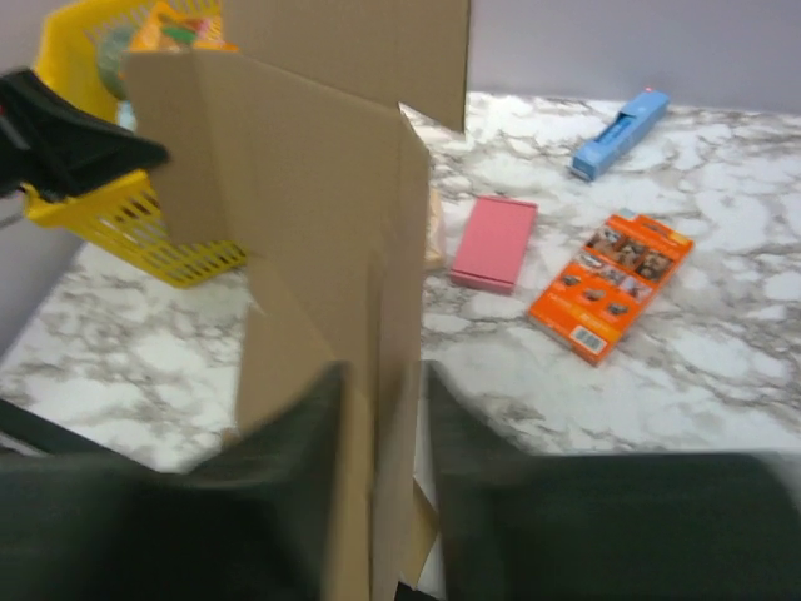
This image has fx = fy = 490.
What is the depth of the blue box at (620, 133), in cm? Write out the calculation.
Real span ≈ 16.8 cm
Opposite edges: (577, 174), (664, 93)
Span in the image = √((664 − 577)² + (174 − 93)²) = 119 px
Distance = focal length × real span / span in the image = 490 × 16.8 / 119 = 69.2 cm
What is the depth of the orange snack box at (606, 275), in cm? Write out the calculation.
Real span ≈ 9.7 cm
Opposite edges: (580, 253), (644, 306)
Span in the image = √((644 − 580)² + (306 − 253)²) = 83 px
Distance = focal length × real span / span in the image = 490 × 9.7 / 83 = 57.3 cm
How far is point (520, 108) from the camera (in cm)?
76.9
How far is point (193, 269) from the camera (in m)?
0.71
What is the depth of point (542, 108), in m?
0.76
